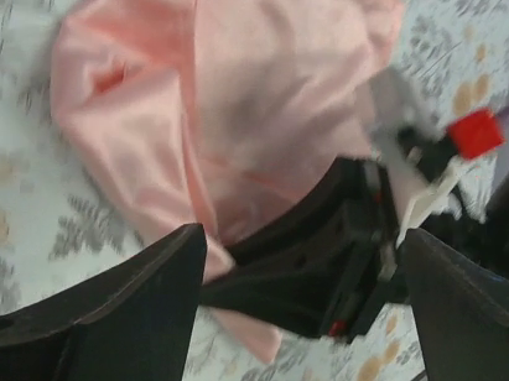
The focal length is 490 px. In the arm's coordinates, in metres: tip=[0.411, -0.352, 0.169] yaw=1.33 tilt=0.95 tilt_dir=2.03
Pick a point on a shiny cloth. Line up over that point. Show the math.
Shiny cloth: pixel (211, 67)
Going straight down, the gripper lands at: (104, 156)
Offset right in the picture ~ 0.072 m
Offset up in the picture ~ 0.037 m
Picture right, in the arm's axes = (cos(yaw), sin(yaw)) = (cos(1.33), sin(1.33)) = (0.238, 0.971)
Picture up, in the arm's axes = (-sin(yaw), cos(yaw)) = (-0.971, 0.238)
Move = offset right * picture right + offset up * picture up = 0.072 * (0.238, 0.971) + 0.037 * (-0.971, 0.238) = (-0.019, 0.079) m
New position = tip + move = (0.411, -0.352) + (-0.019, 0.079) = (0.392, -0.273) m
Distance to move = sqrt((-0.019)**2 + 0.079**2) = 0.081 m
Already lined up (within 0.02 m)? 0.081 >= 0.02, so no
